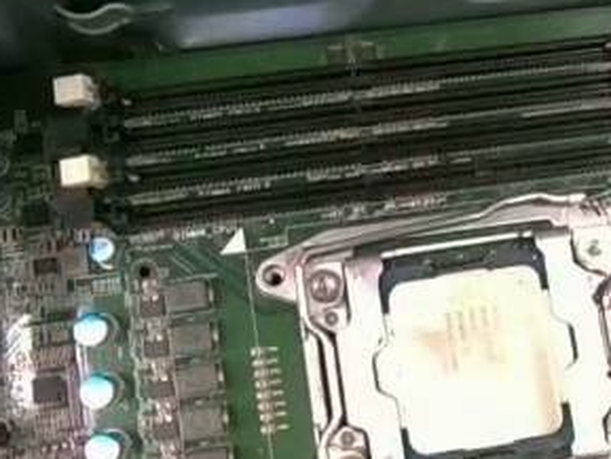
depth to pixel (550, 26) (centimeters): 22
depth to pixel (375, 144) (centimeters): 22
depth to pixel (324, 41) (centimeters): 23
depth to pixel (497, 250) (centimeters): 21
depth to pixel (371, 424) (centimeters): 21
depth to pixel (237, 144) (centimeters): 23
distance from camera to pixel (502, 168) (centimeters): 22
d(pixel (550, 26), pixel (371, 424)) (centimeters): 12
